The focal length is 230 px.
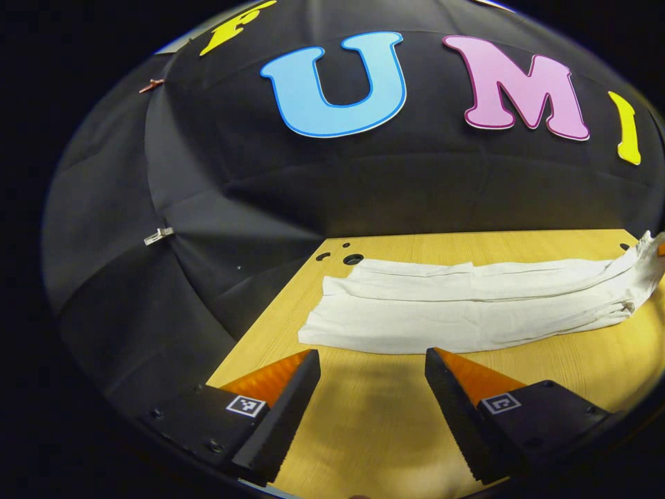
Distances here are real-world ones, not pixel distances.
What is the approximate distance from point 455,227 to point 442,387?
551mm

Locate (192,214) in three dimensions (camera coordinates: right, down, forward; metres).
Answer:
(-0.471, -0.130, 0.625)

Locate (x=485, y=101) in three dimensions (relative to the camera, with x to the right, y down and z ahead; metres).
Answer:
(0.288, -0.352, 0.269)

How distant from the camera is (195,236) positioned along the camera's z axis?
64.3cm

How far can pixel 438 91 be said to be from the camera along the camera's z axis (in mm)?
299

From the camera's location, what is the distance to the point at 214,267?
699 mm

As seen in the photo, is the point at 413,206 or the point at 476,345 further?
the point at 413,206

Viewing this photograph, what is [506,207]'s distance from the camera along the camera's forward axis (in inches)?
17.13

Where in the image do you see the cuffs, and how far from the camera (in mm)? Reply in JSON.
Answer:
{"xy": [337, 305], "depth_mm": 421}

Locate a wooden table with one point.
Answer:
(378, 430)

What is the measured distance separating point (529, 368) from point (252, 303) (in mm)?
837

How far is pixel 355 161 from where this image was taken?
1.574 ft

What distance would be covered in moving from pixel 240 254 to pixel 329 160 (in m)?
0.469

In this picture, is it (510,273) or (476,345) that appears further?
(510,273)

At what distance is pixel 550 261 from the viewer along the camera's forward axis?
1.040ft

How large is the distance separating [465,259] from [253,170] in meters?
0.619

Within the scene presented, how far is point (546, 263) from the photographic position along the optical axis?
318 millimetres

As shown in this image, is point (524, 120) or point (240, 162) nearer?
point (524, 120)

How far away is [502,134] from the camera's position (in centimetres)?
30.6

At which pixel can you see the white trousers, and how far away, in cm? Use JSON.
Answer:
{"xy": [475, 305], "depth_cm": 30.9}
